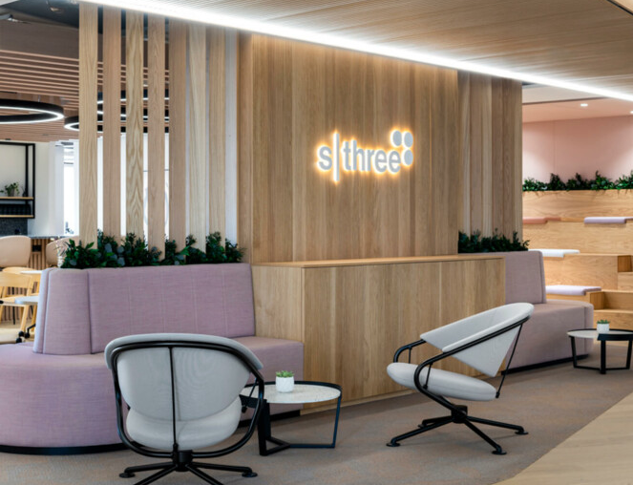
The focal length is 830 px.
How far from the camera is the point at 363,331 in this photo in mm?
6836

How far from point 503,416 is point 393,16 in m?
3.17

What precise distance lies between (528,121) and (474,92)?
6.32 metres

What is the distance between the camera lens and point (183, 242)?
6721 mm

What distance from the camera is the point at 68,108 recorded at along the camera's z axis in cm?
1256

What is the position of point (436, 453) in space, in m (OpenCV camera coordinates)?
(0.78, 1.36, 5.34)

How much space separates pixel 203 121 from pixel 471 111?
3.89m

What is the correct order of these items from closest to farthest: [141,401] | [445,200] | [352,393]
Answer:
[141,401] < [352,393] < [445,200]

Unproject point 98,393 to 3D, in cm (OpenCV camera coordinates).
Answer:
(-139, 97, 527)

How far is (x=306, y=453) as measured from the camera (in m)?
5.32

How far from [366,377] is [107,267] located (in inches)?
91.4

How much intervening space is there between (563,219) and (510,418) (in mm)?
7753

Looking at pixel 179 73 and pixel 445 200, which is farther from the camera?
pixel 445 200

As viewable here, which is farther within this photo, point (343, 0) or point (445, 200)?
point (445, 200)

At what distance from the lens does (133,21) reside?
6.33 meters

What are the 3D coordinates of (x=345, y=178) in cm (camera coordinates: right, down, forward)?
(26, -60, 766)

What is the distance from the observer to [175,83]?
6692 mm

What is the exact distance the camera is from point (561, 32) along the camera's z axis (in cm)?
698

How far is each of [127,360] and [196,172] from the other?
300cm

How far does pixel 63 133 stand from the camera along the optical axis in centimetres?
1484

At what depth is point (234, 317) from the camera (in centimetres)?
660

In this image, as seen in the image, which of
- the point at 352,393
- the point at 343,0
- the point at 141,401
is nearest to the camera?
the point at 141,401

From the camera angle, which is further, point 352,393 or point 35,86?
point 35,86
